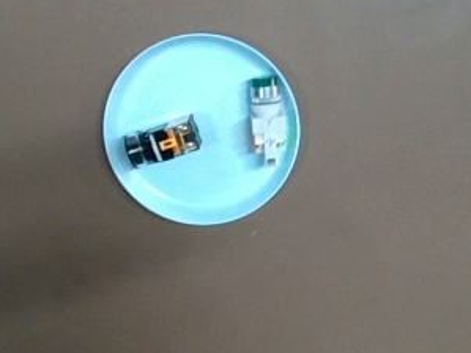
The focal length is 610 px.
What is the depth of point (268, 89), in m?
0.55
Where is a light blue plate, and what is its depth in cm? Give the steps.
Pixel: (197, 74)
Endpoints: (133, 60), (270, 197)
Size in pixels = √((270 − 133)² + (197 − 60)²) = 194 px
Actual size ≈ 18.4 cm
Distance from the camera = focal length × actual size / size in pixels = 610 × 18.4 / 194 = 57.9 cm
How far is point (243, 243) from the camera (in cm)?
62.0
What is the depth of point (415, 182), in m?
0.59
